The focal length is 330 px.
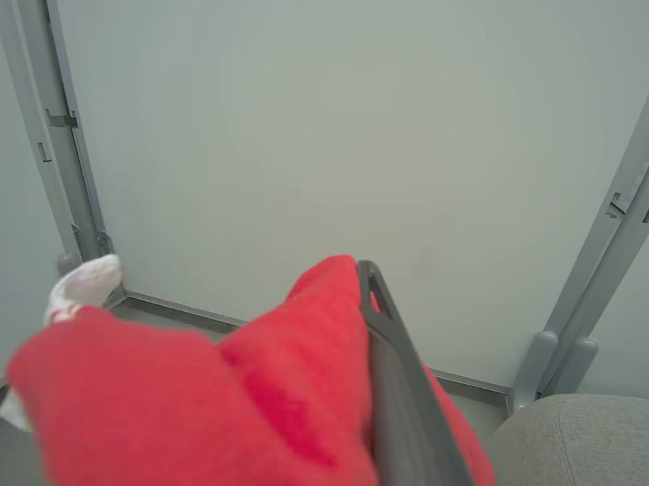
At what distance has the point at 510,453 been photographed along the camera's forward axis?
1.082 ft

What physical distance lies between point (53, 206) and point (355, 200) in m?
0.596

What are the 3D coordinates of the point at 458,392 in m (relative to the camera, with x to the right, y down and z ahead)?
(0.310, 0.347, 0.719)

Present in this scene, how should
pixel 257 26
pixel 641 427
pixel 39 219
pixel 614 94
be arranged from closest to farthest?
pixel 641 427
pixel 614 94
pixel 257 26
pixel 39 219

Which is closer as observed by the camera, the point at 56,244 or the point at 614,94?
the point at 614,94

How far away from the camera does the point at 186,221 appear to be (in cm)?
74.4

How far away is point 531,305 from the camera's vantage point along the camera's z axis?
572 millimetres

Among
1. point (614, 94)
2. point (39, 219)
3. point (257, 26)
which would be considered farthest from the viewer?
point (39, 219)

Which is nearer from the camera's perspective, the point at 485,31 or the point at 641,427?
the point at 641,427

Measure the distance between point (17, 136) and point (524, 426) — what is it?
0.887 metres

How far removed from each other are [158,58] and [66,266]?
17.99 inches

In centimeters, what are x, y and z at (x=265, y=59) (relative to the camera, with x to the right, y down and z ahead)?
(-9.5, -29.9, 56.0)

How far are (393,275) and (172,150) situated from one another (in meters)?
0.506

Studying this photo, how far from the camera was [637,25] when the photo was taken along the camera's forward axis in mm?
395

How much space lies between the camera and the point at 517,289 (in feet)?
1.869

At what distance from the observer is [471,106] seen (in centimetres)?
49.3

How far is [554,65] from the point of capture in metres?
0.441

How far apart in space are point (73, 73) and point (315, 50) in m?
0.511

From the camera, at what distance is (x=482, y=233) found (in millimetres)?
556

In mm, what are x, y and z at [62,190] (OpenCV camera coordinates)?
(-525, -105, 684)

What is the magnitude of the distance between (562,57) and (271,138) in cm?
45.6

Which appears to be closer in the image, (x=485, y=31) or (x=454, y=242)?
(x=485, y=31)

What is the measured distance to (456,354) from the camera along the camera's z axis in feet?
2.166
